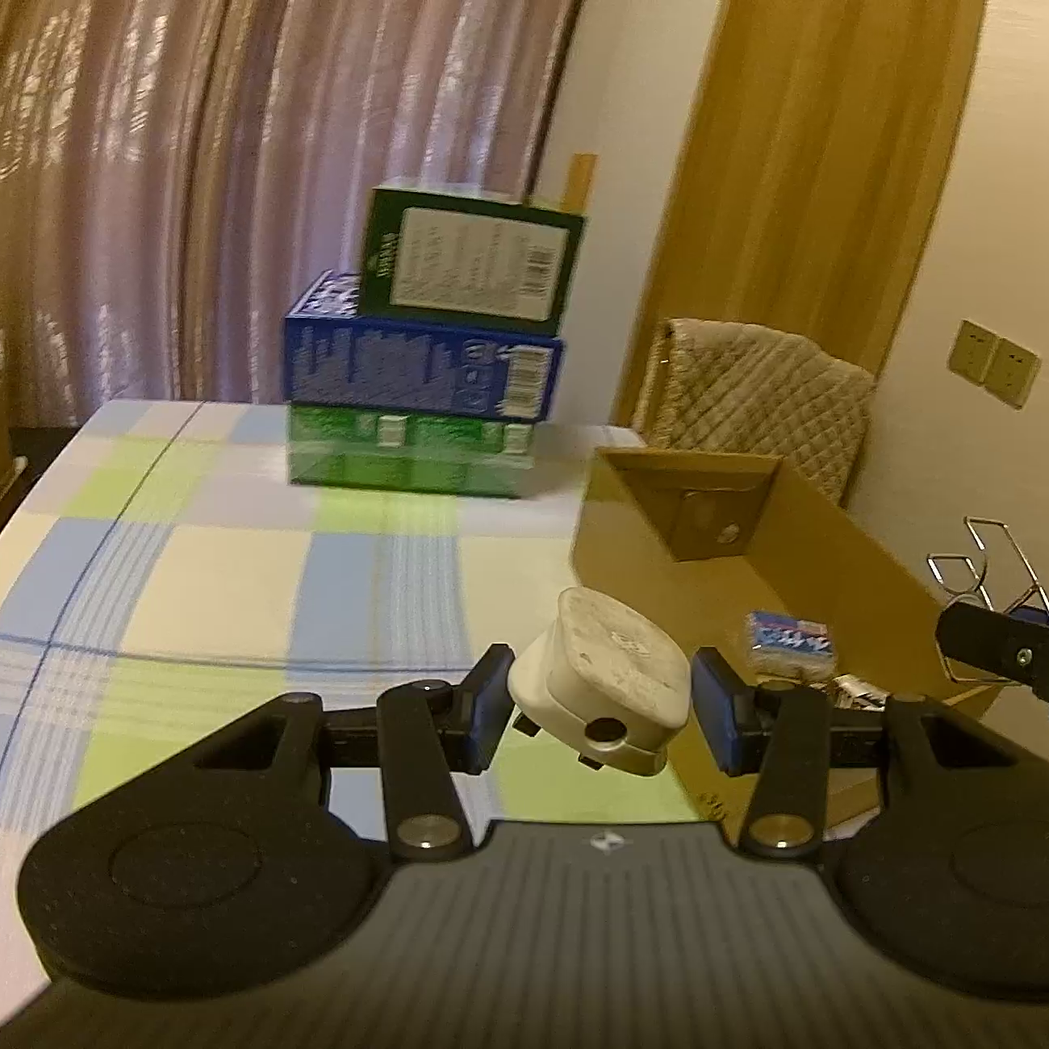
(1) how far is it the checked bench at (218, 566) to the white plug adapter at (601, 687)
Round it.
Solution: 19 in
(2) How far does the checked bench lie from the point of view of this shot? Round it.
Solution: 18 in
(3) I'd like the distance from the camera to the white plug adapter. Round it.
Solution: 5 in
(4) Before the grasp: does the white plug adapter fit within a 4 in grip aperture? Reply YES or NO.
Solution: YES
